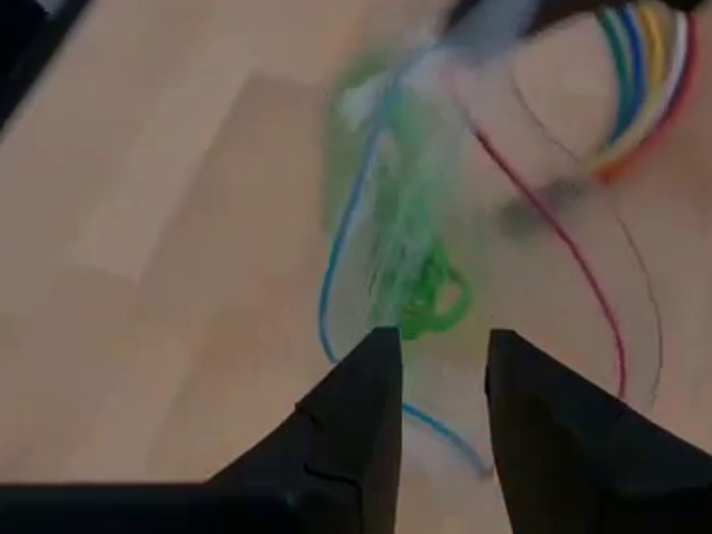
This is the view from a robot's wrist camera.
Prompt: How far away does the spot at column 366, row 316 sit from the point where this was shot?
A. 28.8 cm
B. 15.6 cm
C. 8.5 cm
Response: A.

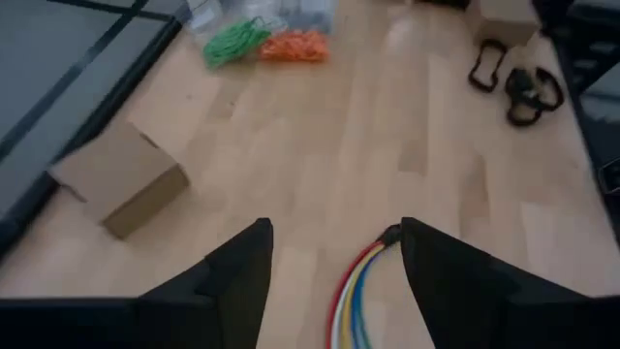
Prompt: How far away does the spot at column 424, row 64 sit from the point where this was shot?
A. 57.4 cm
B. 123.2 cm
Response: A.

